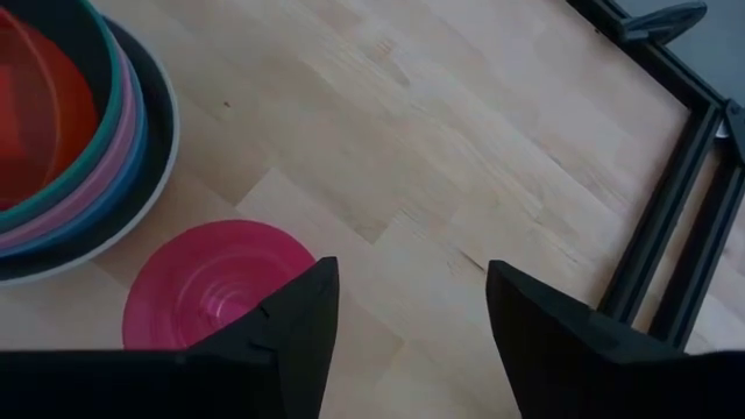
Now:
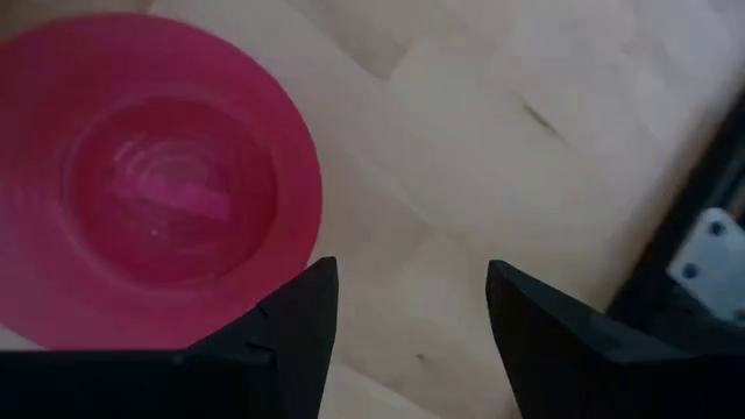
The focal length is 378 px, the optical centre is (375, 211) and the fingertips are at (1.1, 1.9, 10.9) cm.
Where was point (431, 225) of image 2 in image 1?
[405, 341]
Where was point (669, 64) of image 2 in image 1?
[571, 230]
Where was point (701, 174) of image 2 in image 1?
[606, 302]
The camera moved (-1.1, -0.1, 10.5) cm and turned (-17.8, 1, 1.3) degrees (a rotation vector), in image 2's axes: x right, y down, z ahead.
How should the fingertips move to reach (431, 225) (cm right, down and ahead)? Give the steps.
Same point in image 1: (405, 341)
Lens distortion: small
Corrected for the turn = (405, 341) rotated by (17.8, -1, -1.3) degrees = (398, 218)
Parallax in x = 398 - 431 = -33 px
Pixels from centre = 398 - 375 = 23 px
Depth = (focal length * move right - pixels from centre * move ahead) / parallax = (378 * (-1.1) - 23 * 10.5) / (-33) = (-415.8 - 241.5) / (-33) = -657.3 / (-33) = 19.9 cm
Right of the camera = (x - centre x) * depth / focal length = (431 - 375) * 19.9 / 378 = 2.9 cm
Down from the camera = (y - centre y) * depth / focal length = (225 - 211) * 19.9 / 378 = 0.7 cm
Offset = (right, down, depth) - fingertips = (2.9, 0.7, 19.9) - (1.1, 1.9, 10.9) = (1.8, -1.2, 9.0) cm
Would closing now pinch that exact spot? no
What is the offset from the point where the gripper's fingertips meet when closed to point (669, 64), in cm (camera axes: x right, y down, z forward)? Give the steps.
Same point in image 1: (571, 230)
Lens distortion: small
Corrected for the turn = (571, 230) rotated by (17.8, -1, -1.3) degrees = (568, 106)
Parallax in x = 568 - 669 = -101 px
Pixels from centre = 568 - 375 = 193 px
Depth = (focal length * move right - pixels from centre * move ahead) / parallax = (378 * (-1.1) - 193 * 10.5) / (-101) = (-415.8 - 2026.5) / (-101) = -2442.3 / (-101) = 24.2 cm
Right of the camera ~ 19.1 cm
Down from the camera ~ -9.6 cm
Offset = (right, down, depth) - fingertips = (19.1, -9.6, 24.2) - (1.1, 1.9, 10.9) = (18.0, -11.5, 13.3) cm
Would closing now pinch that exact spot? no
